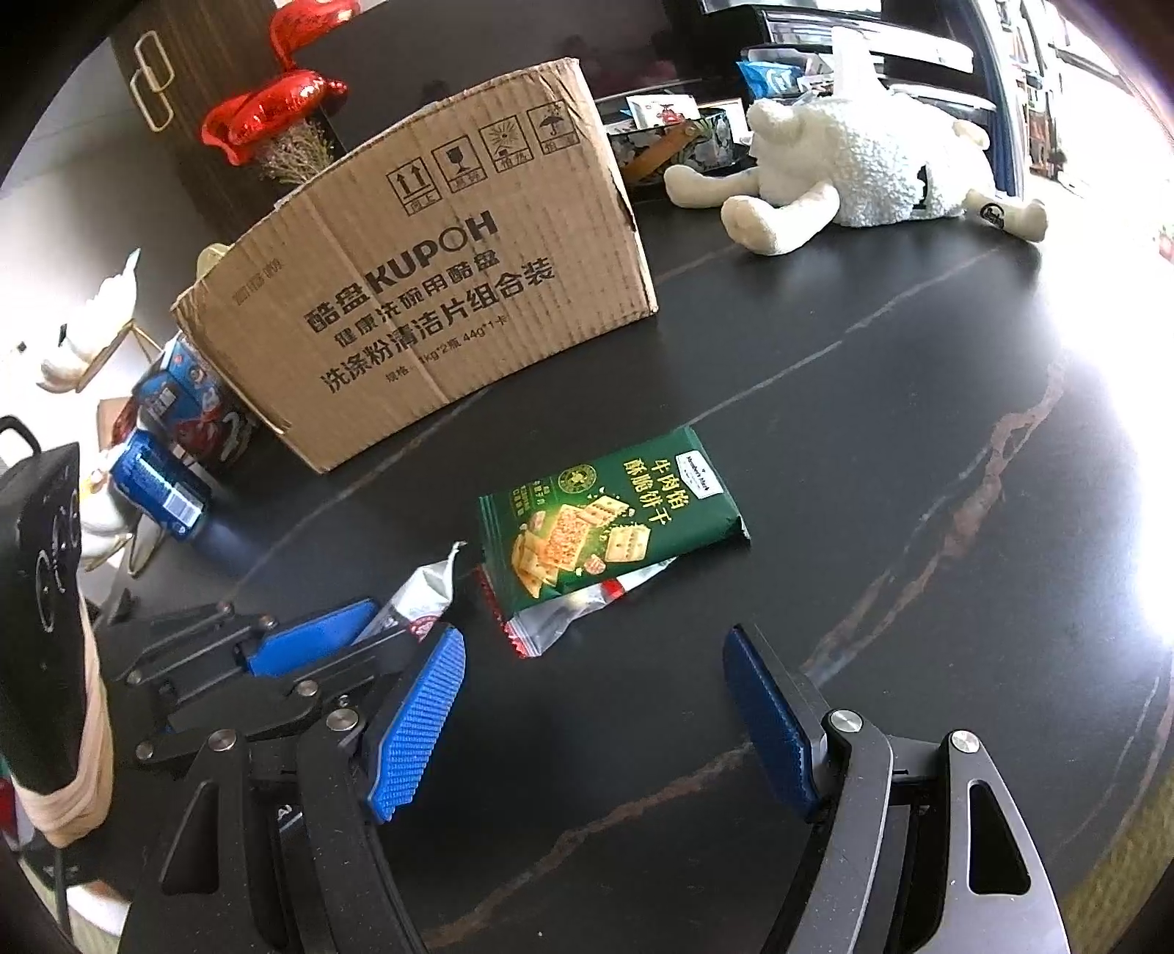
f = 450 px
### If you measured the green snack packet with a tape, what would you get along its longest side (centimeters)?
about 8.6 cm

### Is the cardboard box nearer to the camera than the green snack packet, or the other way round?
the green snack packet

